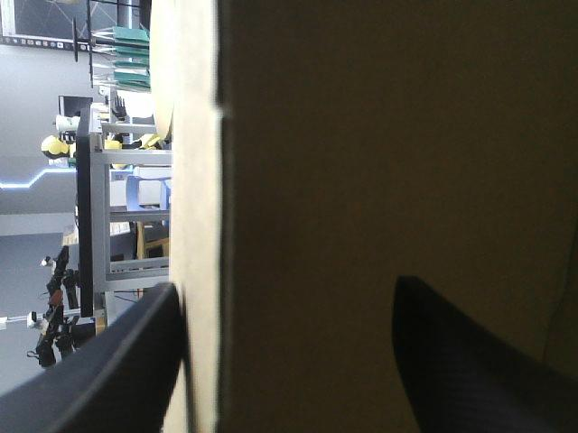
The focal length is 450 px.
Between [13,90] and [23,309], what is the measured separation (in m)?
2.19

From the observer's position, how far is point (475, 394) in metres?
0.07

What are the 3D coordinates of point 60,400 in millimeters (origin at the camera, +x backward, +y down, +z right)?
(-66, 30, -33)

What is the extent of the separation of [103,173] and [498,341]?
6.159 feet

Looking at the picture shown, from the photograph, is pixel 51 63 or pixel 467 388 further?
pixel 51 63

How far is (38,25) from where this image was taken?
4435 millimetres

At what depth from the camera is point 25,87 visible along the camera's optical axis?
4530 mm

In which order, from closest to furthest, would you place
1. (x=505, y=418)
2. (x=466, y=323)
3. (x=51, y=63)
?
1. (x=505, y=418)
2. (x=466, y=323)
3. (x=51, y=63)

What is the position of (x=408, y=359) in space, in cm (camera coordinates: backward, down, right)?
(-10.7, 3.9, 2.9)

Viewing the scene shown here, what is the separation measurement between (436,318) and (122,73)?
374.1 centimetres

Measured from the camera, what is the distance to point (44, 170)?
469.2 centimetres

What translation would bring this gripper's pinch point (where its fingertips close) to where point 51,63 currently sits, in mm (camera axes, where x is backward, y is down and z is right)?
(-4432, -1354, -2365)

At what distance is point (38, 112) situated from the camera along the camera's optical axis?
4591 millimetres

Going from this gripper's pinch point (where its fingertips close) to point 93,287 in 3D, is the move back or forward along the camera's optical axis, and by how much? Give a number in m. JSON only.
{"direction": "forward", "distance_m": 1.760}

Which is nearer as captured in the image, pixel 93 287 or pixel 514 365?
pixel 514 365

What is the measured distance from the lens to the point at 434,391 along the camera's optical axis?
93 millimetres

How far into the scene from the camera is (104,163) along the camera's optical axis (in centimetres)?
178.1

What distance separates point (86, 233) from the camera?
1.81 m

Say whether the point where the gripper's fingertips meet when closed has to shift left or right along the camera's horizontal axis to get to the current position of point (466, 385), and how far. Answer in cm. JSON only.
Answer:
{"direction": "right", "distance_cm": 3.0}

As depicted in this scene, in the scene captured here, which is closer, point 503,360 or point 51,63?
point 503,360

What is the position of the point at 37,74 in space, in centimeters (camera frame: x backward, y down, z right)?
(-453.8, -120.9, -249.1)

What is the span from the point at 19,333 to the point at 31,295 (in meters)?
0.46

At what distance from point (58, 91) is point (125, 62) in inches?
61.65

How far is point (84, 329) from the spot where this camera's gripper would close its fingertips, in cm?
256.1

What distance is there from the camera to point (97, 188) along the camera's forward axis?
5.880ft

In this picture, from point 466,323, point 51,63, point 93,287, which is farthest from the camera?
point 51,63
